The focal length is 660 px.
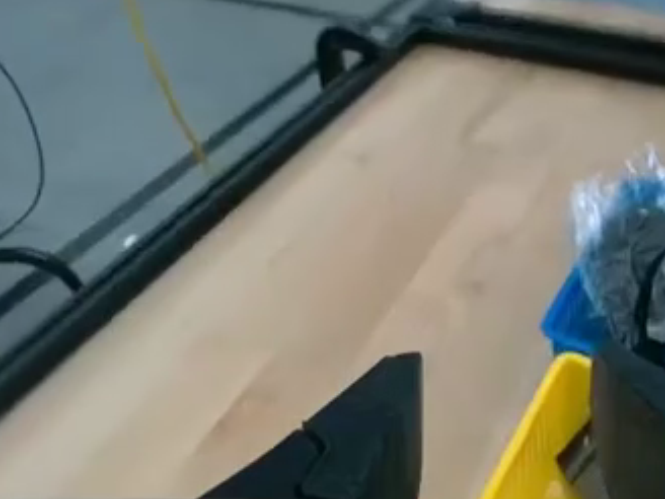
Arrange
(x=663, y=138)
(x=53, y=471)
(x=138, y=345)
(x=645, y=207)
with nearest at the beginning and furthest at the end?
(x=645, y=207)
(x=53, y=471)
(x=138, y=345)
(x=663, y=138)

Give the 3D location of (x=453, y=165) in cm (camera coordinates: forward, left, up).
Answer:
(52.5, -9.9, 6.8)

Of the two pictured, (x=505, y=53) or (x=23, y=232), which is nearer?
(x=505, y=53)

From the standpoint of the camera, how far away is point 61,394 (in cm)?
40.5

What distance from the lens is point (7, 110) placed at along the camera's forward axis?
2550 millimetres

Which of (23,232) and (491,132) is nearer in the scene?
(491,132)

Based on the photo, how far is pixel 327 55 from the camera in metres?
0.68

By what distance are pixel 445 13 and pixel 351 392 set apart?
68.6 cm

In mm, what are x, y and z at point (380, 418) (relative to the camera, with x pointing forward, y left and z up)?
(78, -6, -20)

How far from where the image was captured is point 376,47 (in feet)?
2.11

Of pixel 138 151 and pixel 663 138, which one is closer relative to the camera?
pixel 663 138

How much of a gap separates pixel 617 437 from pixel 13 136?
2596mm

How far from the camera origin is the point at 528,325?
389 mm

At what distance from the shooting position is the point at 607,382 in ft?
0.30

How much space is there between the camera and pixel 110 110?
8.106 ft

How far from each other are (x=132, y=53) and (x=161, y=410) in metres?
2.67

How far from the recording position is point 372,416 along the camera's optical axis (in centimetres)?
7.9

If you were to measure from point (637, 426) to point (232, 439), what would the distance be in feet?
1.01

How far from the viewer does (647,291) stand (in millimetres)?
311

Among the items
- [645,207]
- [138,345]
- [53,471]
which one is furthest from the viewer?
[138,345]

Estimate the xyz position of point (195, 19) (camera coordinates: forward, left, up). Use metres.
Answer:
(3.025, 0.586, 1.014)

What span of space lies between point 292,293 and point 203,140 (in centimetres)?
189.0

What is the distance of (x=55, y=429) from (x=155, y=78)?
7.879ft
